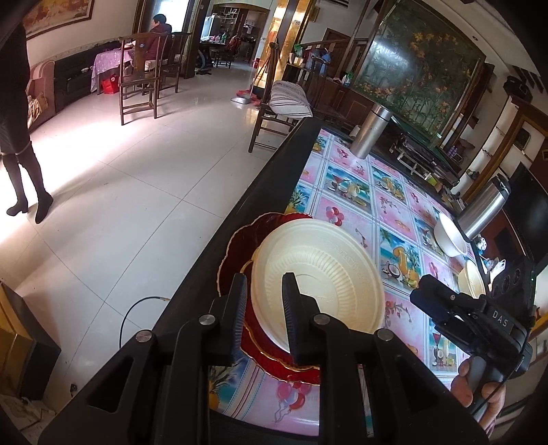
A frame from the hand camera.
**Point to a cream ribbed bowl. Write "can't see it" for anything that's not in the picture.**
column 318, row 274

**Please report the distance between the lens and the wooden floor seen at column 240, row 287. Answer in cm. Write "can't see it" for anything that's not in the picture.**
can't see it

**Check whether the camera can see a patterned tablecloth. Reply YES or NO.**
YES.

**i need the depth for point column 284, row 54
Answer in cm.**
235.8 cm.

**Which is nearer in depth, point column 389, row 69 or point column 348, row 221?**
Point column 348, row 221.

